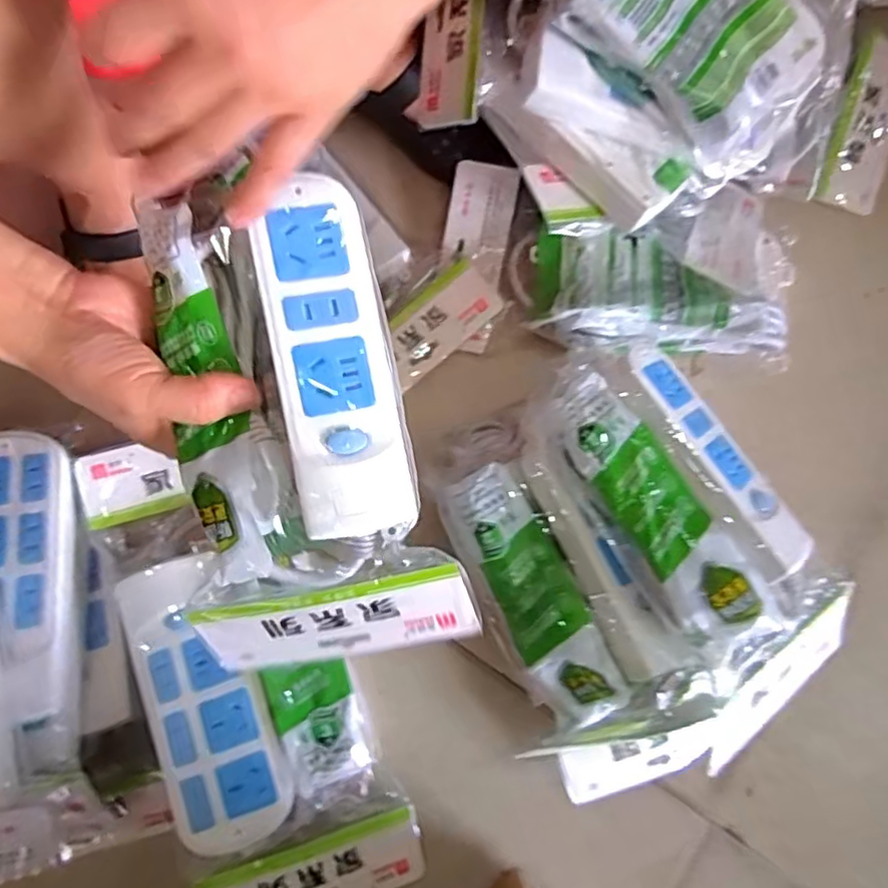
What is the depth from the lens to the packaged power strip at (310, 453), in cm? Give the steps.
Opposite edges: (231, 165), (317, 661)
True size parallel to the image plane ≈ 25.0 cm
Size in pixels = √((317 − 231)² + (661 − 165)²) = 503 px
Focal length ≈ 660 px
Distance from the camera = focal length × true size ÷ size in pixels = 660 × 25.0 ÷ 503 = 32.8 cm
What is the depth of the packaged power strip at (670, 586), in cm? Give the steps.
Opposite edges: (657, 348), (657, 736)
True size parallel to the image plane ≈ 24.0 cm
Size in pixels = 736 − 348 = 388 px
Distance from the camera = focal length × true size ÷ size in pixels = 660 × 24.0 ÷ 388 = 40.8 cm
